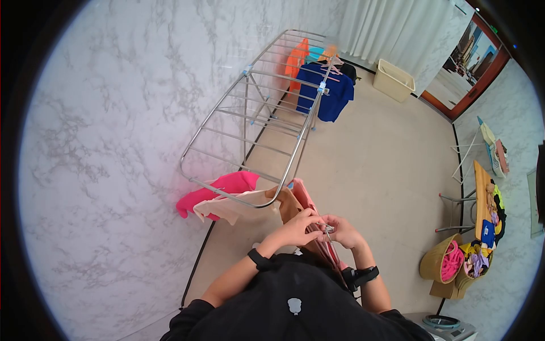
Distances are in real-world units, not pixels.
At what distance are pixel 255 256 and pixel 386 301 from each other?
14.16 inches

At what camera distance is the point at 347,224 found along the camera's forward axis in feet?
1.42

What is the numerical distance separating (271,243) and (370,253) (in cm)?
25.4

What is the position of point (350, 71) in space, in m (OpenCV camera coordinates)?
(0.530, -0.898, 1.121)

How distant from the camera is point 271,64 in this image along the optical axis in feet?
3.92

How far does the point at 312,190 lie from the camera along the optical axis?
1.63 m

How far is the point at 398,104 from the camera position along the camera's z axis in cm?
195.9

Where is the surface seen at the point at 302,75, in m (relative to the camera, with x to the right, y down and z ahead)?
(0.132, -0.780, 1.084)

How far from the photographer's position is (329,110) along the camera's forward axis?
4.635 ft

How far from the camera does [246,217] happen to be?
1.34 metres

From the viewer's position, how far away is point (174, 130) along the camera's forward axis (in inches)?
23.95

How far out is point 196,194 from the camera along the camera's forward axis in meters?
0.70

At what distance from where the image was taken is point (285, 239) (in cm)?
40.9

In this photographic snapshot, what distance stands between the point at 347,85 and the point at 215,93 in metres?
0.94

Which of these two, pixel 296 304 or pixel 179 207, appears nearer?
pixel 296 304

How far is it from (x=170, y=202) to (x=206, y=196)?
0.26 metres

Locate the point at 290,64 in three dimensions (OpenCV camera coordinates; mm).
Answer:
(52, -985, 1202)

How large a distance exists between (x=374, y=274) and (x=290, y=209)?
403mm

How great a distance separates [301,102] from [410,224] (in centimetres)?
174.0
